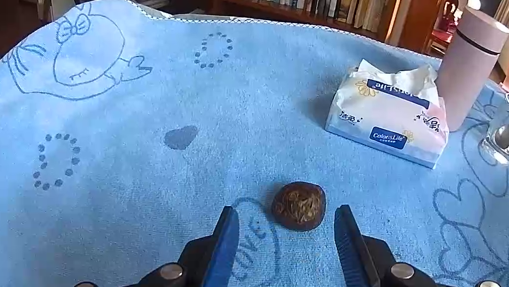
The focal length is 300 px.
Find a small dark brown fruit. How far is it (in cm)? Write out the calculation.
Pixel: (298, 207)
Edges: (271, 201), (325, 210)
Size in the image = sqrt((325 - 271)^2 + (210 - 201)^2) = 55 px
Physical size: about 4.2 cm
Distance from the camera = focal length * physical size / size in the image = 300 * 4.2 / 55 = 22.9 cm
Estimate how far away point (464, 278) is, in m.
0.204
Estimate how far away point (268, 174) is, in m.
0.260
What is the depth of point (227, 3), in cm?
138.3
